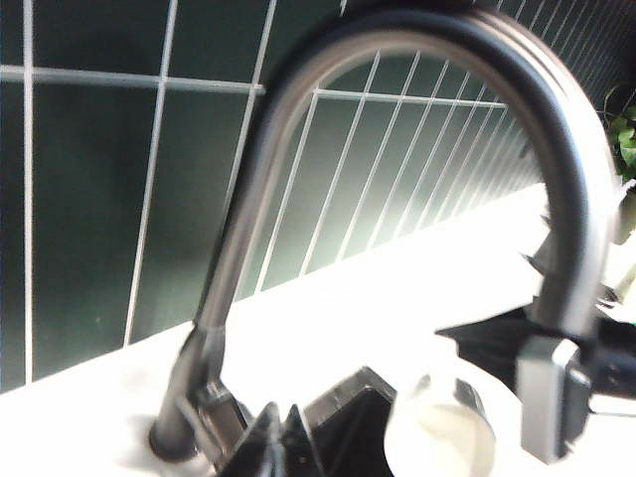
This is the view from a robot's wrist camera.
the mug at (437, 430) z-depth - 15 inches
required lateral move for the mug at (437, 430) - Right
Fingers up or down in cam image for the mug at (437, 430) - Down
